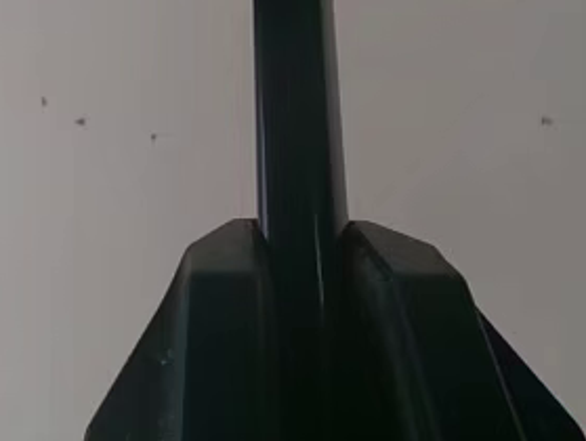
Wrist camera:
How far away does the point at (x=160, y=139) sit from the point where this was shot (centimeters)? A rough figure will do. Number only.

20

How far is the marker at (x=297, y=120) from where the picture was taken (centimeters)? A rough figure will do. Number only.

10

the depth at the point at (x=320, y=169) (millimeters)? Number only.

96

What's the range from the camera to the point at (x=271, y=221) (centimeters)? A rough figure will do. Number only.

9

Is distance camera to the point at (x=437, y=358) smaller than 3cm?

No.

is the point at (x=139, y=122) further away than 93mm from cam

Yes.

